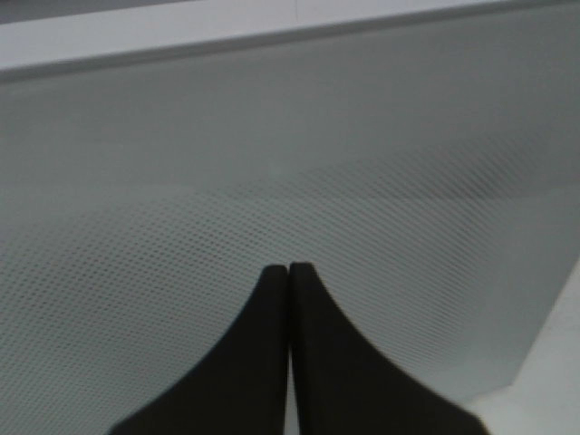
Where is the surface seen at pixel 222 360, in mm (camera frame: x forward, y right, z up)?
(76, -11, -27)

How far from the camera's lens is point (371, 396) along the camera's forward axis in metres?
0.06

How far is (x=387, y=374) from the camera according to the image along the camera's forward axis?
70 millimetres

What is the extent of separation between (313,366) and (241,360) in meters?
0.01

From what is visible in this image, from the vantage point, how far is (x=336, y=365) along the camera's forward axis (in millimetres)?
73

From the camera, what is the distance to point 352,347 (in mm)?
79

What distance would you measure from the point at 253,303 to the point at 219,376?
2.6cm

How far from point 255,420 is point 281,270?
0.186 feet

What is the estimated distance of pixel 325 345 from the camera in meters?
0.08

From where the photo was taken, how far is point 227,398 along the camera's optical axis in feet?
0.21

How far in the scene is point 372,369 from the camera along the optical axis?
7.2 centimetres

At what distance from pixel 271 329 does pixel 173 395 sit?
25 millimetres

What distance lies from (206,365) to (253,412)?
0.02 m

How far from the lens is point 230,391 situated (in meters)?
0.07

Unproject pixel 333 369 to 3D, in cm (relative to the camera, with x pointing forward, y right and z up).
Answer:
(7.2, 0.7, -2.7)

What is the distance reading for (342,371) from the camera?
0.07 metres

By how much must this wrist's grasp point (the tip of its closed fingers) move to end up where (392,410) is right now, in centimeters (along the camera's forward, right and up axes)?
(-6.2, 1.4, 0.4)

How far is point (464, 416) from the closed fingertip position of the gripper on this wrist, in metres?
0.07

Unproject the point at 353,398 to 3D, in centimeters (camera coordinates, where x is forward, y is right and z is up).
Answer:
(6.3, 0.9, -2.8)
